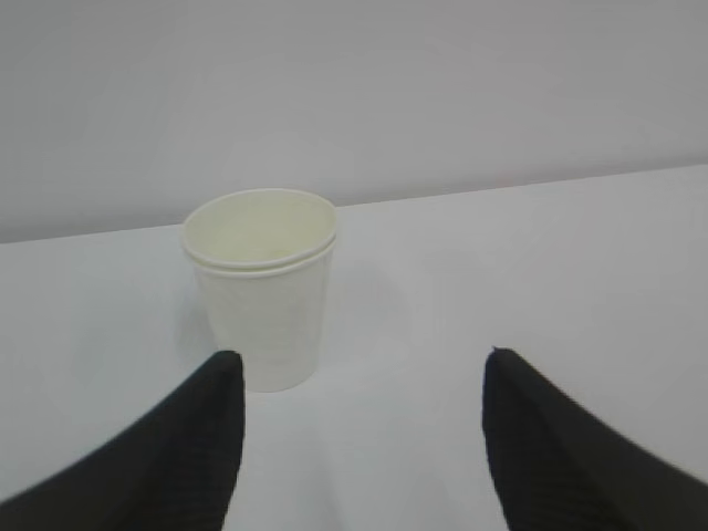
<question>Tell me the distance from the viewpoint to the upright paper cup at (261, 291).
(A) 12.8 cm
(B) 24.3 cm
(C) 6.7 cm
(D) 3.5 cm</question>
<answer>(B)</answer>
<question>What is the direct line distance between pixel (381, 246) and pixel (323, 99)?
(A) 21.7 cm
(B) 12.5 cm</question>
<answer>(B)</answer>
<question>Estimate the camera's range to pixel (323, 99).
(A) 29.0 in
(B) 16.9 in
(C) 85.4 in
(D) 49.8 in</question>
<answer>(B)</answer>
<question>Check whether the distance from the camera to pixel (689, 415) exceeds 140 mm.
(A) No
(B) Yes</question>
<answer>(B)</answer>
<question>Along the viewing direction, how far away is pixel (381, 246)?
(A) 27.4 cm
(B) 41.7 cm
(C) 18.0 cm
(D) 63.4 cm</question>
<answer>(B)</answer>
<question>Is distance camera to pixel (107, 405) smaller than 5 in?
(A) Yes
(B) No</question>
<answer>(B)</answer>
